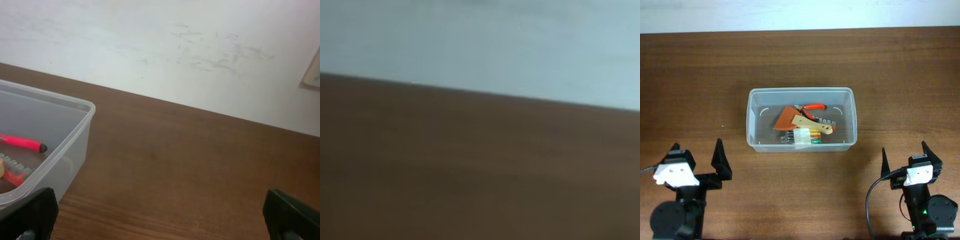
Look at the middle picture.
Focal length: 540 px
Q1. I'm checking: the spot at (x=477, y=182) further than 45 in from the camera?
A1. No

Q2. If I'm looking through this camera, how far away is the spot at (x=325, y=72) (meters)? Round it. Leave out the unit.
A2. 0.75

